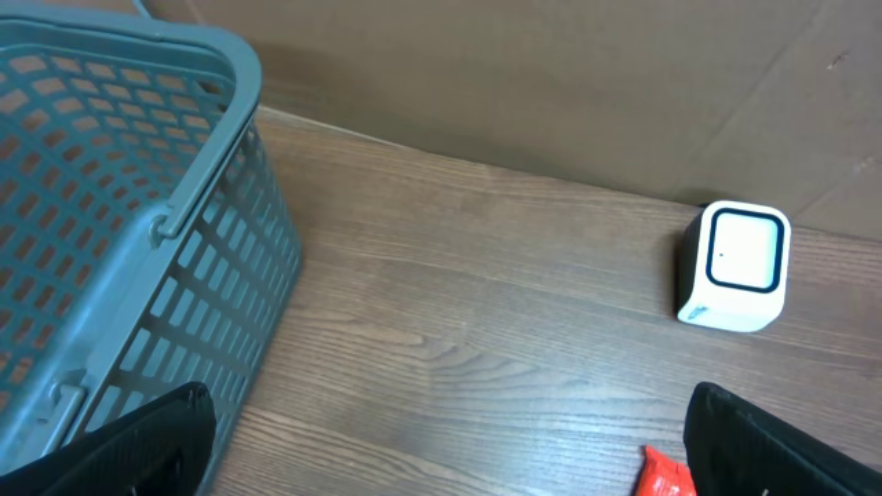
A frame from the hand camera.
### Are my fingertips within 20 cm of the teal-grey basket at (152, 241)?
no

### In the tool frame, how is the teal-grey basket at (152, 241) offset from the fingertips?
18.1 cm left, 4.5 cm down, 17.9 cm forward

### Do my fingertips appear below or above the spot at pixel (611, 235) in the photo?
below

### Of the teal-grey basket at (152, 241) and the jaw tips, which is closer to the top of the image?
the teal-grey basket at (152, 241)

